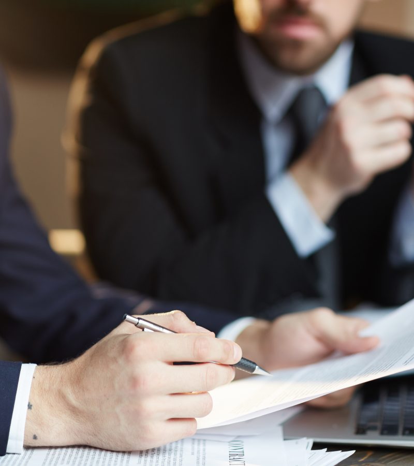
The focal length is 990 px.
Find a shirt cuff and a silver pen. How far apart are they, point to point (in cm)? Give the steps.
Shirt cuff: at (20, 409), depth ≈ 88.1 cm
Silver pen: at (160, 328), depth ≈ 87.1 cm
Offset in the image plane ≈ 14.5 cm
Depth offset = 88.1 - 87.1 = 1.0 cm
Distance = √(offset in the image plane² + depth offset²) = √(14.5² + 1.0²) = 14.5 cm
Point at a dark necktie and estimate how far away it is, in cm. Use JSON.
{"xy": [305, 135], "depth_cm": 150.7}
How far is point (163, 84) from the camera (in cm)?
154.6
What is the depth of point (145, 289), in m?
1.441
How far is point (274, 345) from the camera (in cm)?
104.7
